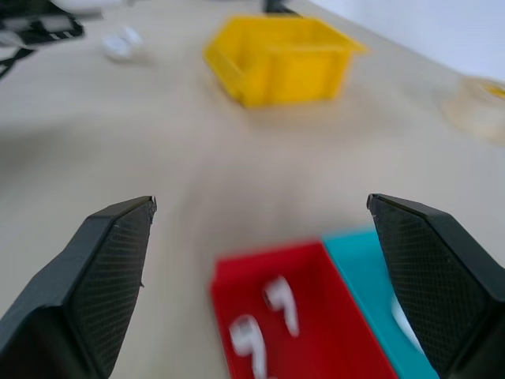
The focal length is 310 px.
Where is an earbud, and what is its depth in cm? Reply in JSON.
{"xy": [279, 298], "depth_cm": 20.3}
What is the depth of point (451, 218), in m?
0.074
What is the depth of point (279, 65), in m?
0.363
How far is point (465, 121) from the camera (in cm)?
44.3
